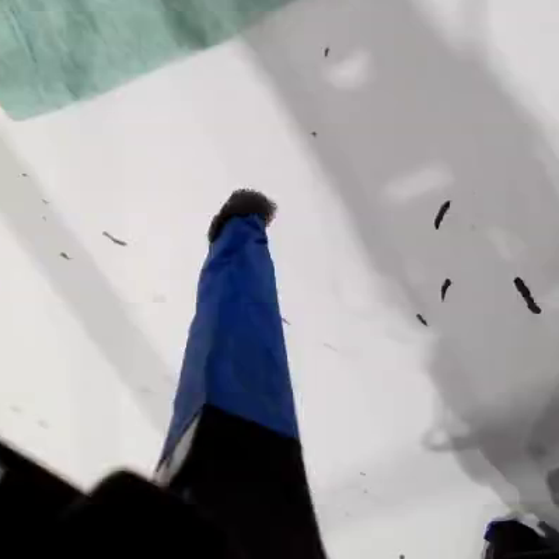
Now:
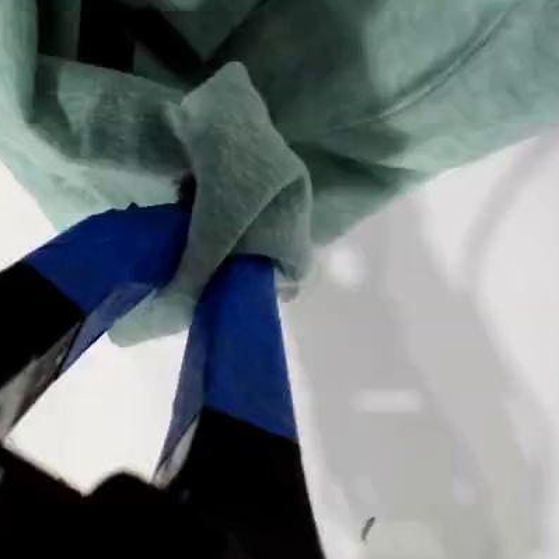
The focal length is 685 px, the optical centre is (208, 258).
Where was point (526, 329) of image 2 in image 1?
out of view
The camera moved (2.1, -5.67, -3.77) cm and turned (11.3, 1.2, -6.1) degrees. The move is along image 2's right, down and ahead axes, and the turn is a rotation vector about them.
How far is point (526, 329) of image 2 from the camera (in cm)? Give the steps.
In image 1: out of view, so can't triangulate
Depth by eye ≈ 21.2 cm
